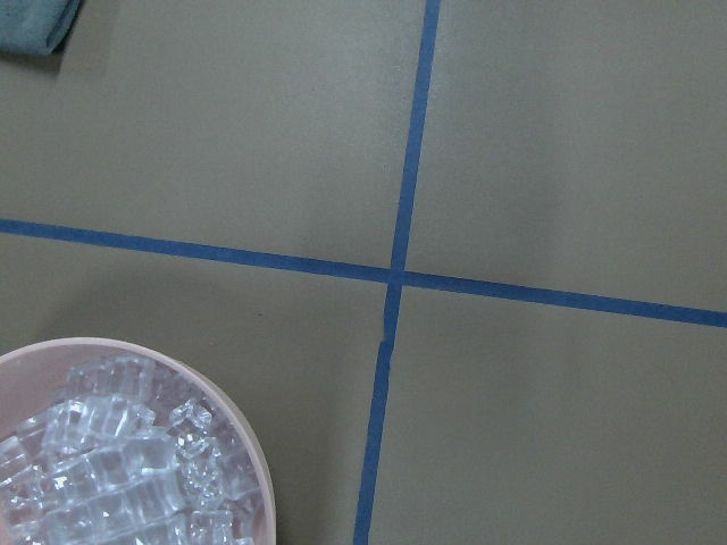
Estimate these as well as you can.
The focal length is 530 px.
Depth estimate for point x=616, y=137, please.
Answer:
14.4in.
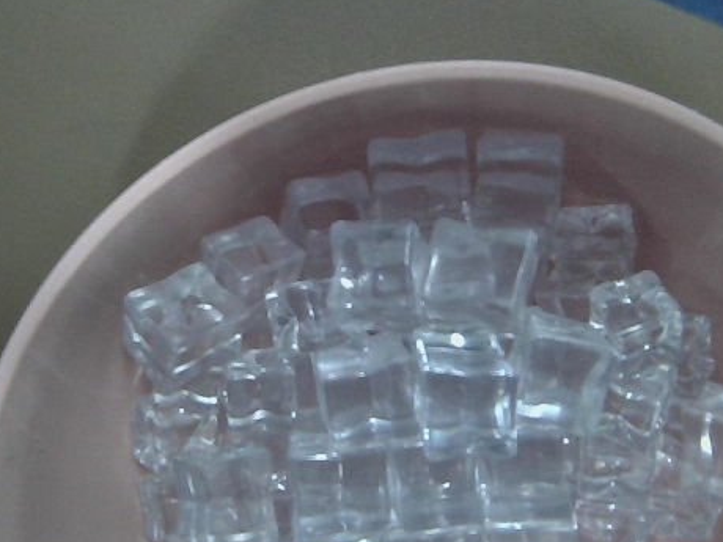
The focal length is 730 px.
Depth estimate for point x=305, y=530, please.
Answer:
7.5in.
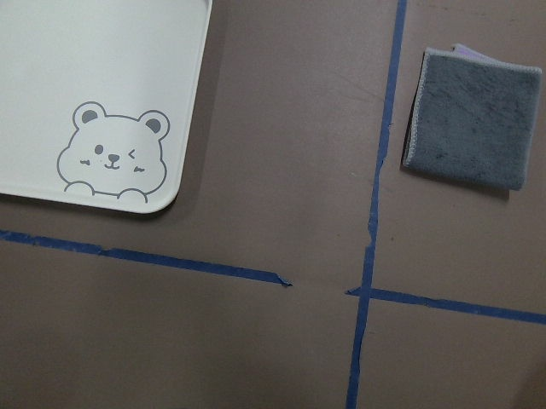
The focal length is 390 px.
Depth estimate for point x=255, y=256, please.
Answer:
15.7in.
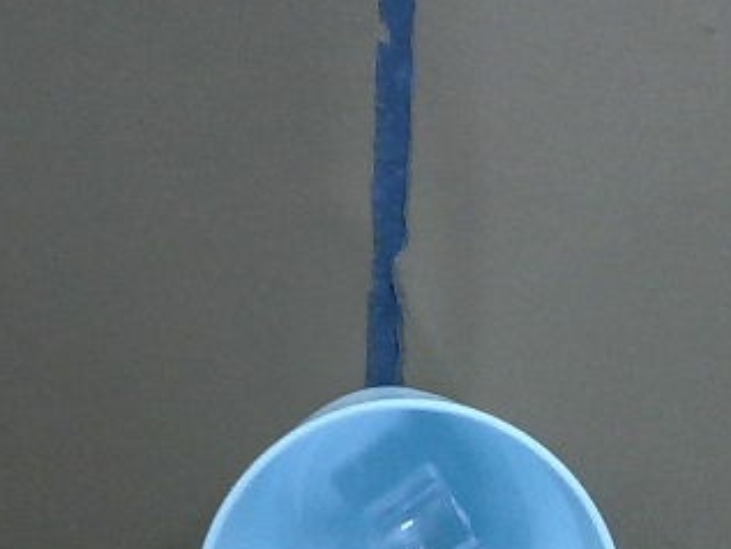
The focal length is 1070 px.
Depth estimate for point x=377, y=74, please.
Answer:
10.6in.
